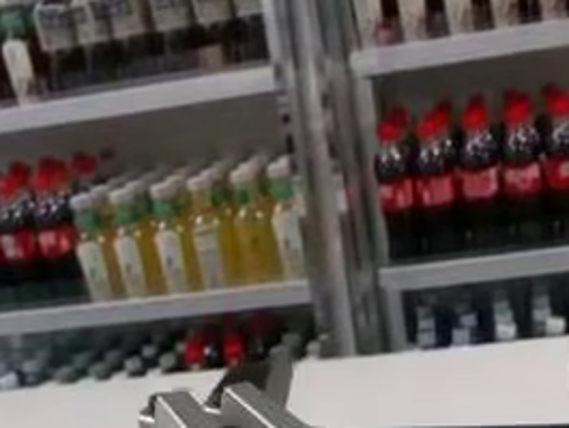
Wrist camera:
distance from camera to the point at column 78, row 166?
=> 153.4 centimetres
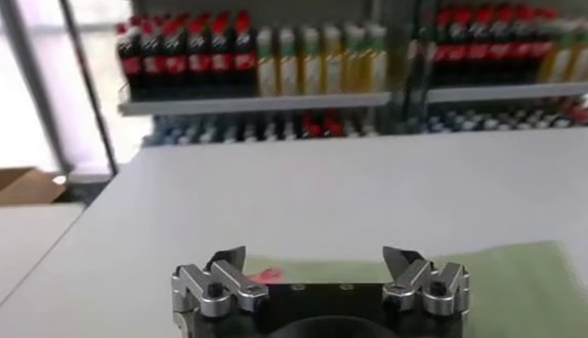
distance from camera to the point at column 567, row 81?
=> 115.7 centimetres
